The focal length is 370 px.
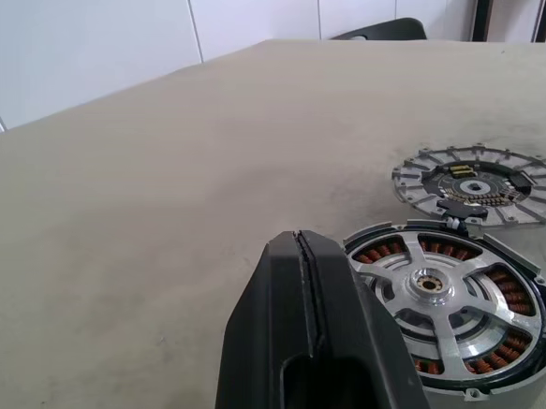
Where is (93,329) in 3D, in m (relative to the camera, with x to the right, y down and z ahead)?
(-0.094, 0.066, 0.186)

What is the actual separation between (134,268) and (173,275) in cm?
3.0

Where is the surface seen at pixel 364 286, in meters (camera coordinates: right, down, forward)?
(0.018, 0.016, 0.072)

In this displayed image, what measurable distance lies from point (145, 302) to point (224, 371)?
15.4 centimetres

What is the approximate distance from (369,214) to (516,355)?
127mm

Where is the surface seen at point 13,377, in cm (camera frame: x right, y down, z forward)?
(-12.4, 8.3, 16.6)

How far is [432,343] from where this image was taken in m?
0.12

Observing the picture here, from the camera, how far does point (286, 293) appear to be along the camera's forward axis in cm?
6.7

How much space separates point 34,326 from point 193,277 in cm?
9.0

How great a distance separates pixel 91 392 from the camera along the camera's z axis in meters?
0.15

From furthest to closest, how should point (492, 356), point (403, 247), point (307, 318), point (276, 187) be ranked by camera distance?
point (276, 187) → point (403, 247) → point (492, 356) → point (307, 318)

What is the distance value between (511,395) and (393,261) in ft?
0.20

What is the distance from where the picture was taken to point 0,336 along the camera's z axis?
18.9cm

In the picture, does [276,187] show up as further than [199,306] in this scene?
Yes

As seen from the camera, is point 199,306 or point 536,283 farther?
point 199,306

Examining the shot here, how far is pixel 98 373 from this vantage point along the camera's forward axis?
163mm

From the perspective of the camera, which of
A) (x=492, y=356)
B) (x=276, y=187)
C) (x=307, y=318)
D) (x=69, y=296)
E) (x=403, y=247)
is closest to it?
(x=307, y=318)

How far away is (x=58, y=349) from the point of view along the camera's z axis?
177 millimetres

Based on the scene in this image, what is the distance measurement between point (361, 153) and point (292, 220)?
4.31 inches

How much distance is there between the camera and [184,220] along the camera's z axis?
10.35 inches

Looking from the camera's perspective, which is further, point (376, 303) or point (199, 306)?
point (199, 306)

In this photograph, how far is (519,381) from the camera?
0.370 ft

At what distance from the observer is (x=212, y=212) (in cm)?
26.6
